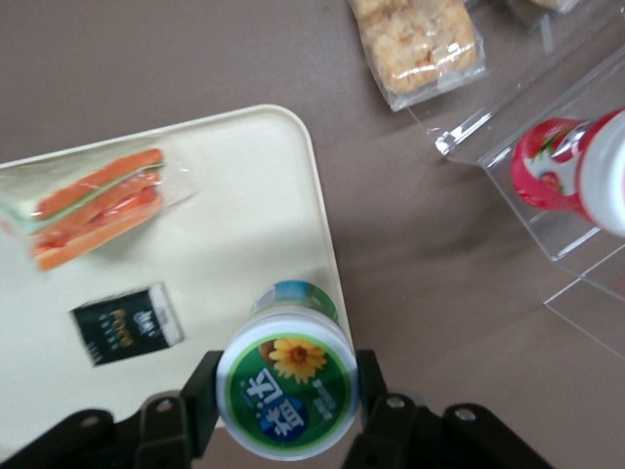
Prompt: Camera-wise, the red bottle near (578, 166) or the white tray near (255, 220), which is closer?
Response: It's the red bottle.

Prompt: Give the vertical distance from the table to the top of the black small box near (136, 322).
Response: Its top is 3.0 cm up.

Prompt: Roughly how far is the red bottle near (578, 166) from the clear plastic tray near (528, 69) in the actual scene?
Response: It comes to 17.7 cm.

